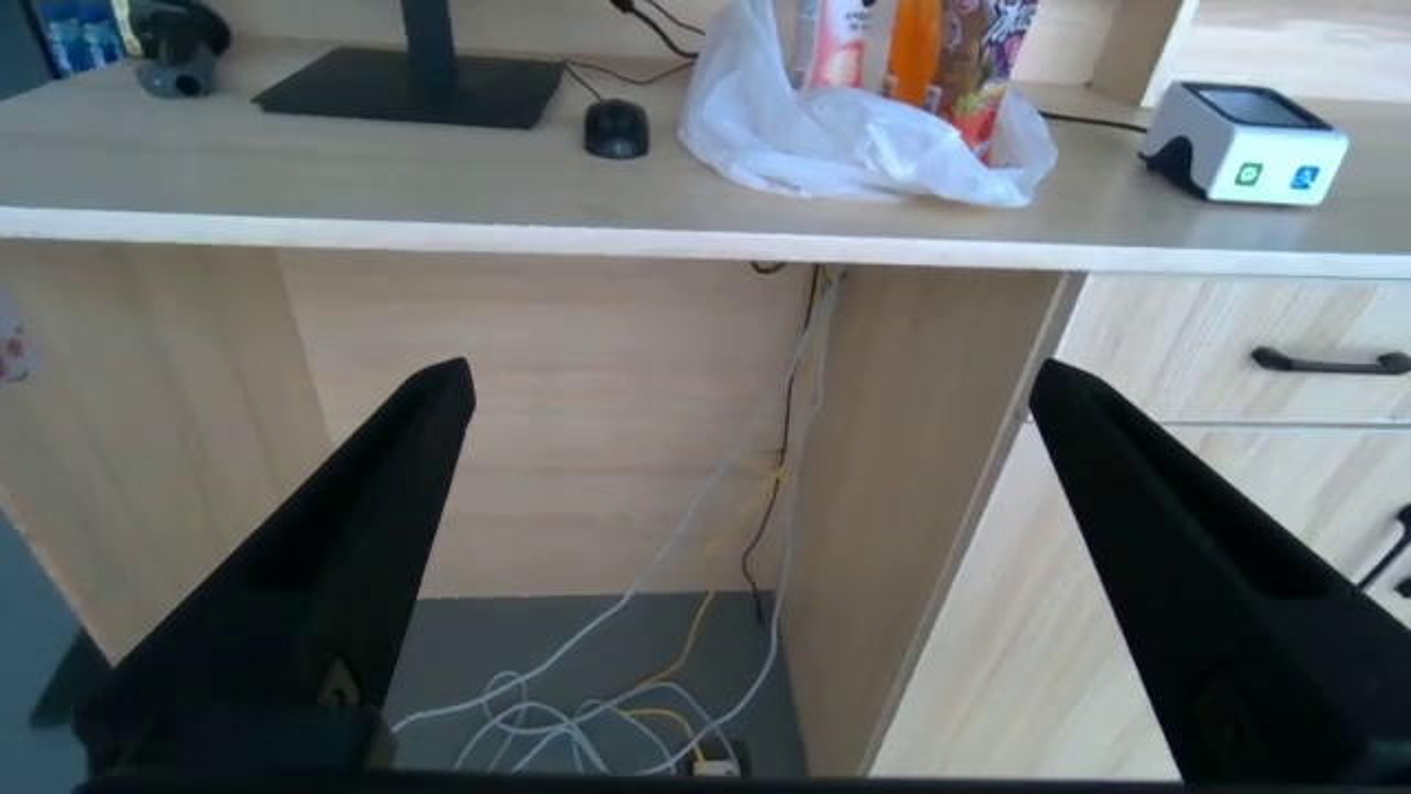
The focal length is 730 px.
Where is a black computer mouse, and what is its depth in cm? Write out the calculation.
Pixel: (614, 124)
Opposite edges: (585, 129), (647, 129)
Size in pixels = 647 - 585 = 62 px
True size ≈ 4.8 cm
Depth = focal length * true size / size in pixels = 730 * 4.8 / 62 = 56.5 cm
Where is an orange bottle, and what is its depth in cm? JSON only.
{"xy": [909, 45], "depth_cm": 60.2}
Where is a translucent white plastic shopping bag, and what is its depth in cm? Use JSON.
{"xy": [830, 142], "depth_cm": 50.0}
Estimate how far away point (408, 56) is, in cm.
70.2
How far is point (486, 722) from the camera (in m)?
1.204
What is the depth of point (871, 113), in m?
0.468
